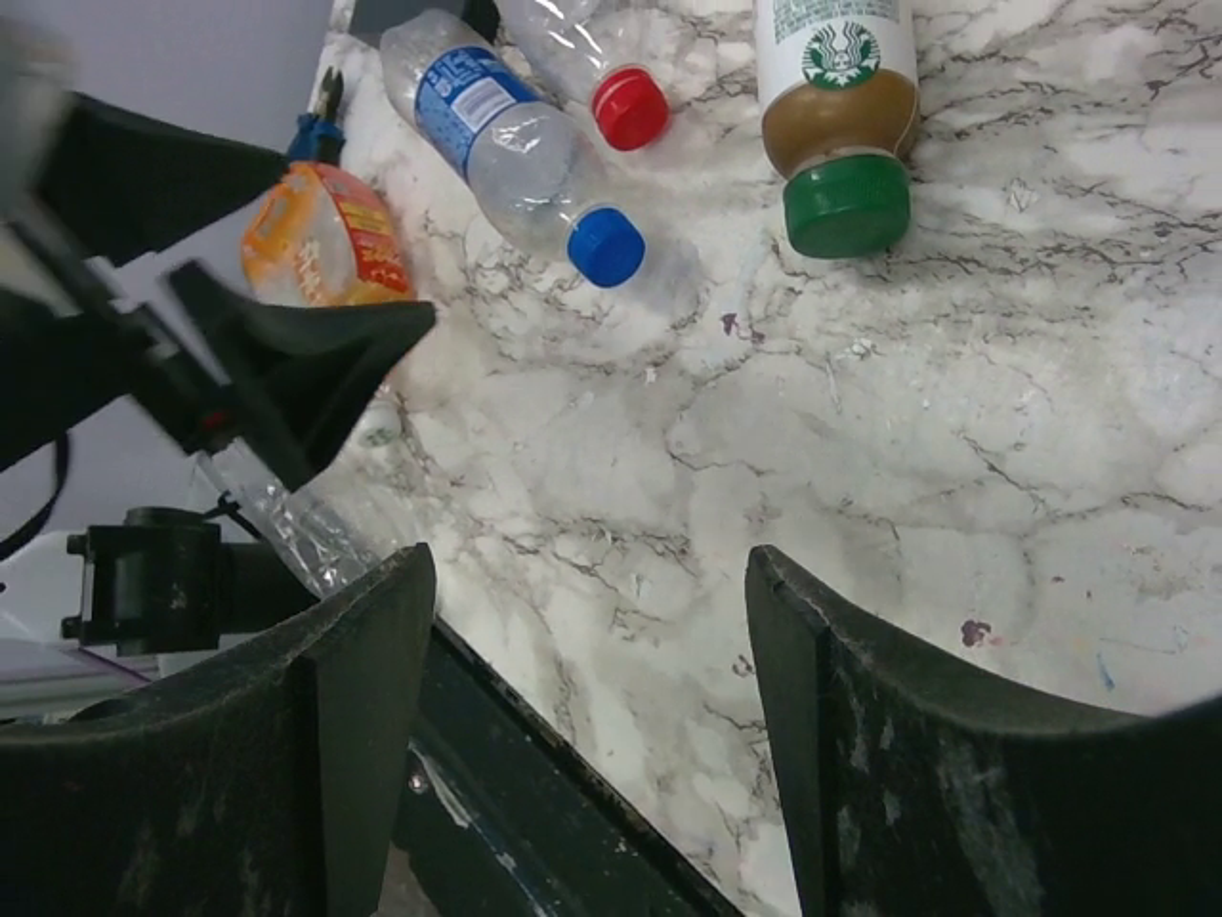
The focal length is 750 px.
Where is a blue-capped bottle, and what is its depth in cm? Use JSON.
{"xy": [527, 163], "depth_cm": 33.9}
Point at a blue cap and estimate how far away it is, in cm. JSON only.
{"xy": [604, 239], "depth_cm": 31.1}
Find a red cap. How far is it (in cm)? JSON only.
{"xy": [631, 106], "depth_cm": 32.3}
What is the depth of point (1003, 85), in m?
0.246
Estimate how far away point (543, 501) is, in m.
0.385
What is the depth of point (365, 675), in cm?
10.8
